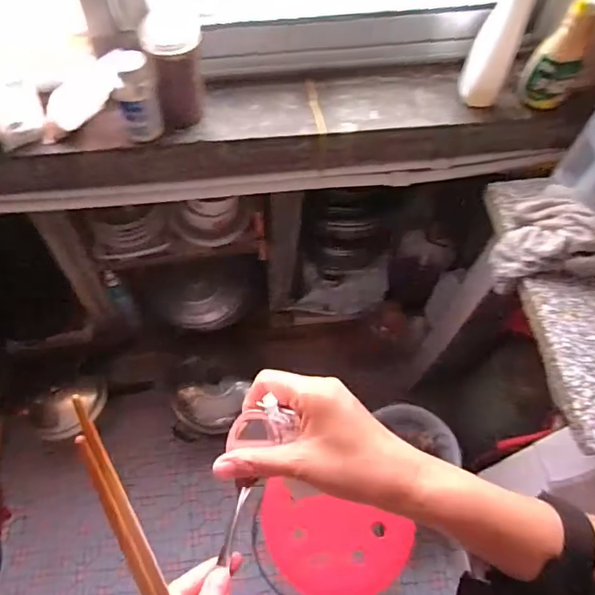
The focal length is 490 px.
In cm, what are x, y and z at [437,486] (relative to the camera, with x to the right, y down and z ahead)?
(9.1, 12.4, 32.1)

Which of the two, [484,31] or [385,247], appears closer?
[484,31]

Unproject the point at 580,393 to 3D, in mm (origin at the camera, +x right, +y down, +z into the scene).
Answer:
(407, 143, 741)

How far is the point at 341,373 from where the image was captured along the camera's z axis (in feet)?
4.891

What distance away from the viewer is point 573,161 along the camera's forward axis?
843 millimetres

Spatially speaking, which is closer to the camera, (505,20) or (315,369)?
(505,20)

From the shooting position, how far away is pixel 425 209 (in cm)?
124.9

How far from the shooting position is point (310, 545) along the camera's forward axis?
99.0 cm

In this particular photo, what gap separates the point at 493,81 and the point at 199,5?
0.485m

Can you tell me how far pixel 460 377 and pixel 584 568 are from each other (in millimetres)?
990

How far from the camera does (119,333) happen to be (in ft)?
4.498

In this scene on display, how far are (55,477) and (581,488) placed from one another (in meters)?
1.274

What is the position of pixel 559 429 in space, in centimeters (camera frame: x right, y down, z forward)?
(44.2, 22.9, 86.1)

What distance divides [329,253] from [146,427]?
750 millimetres

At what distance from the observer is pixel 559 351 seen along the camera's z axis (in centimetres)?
77.7

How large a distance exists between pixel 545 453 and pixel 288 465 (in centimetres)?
74.9

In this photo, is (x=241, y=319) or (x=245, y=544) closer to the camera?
(x=245, y=544)

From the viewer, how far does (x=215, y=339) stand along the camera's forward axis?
4.842 feet

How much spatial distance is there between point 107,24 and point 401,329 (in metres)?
1.003

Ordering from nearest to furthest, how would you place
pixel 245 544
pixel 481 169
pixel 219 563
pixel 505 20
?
pixel 219 563, pixel 505 20, pixel 481 169, pixel 245 544

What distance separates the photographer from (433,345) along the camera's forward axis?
4.398 feet

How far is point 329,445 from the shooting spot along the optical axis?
325 millimetres

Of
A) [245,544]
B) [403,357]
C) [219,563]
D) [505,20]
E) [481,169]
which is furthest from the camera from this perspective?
[403,357]
